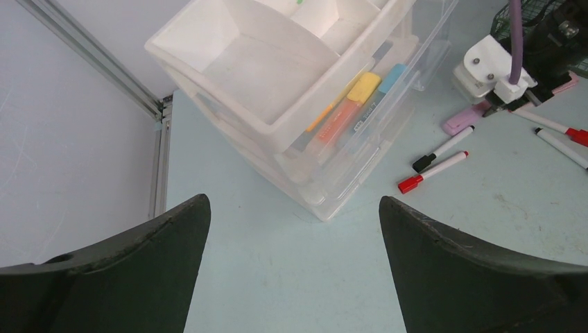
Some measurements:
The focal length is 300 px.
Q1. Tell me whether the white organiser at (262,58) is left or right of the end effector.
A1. Left

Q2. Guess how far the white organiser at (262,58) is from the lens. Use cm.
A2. 31.8 cm

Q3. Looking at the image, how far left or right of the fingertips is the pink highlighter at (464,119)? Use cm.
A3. Right by 25.1 cm

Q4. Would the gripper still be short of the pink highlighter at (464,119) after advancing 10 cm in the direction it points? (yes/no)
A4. Yes

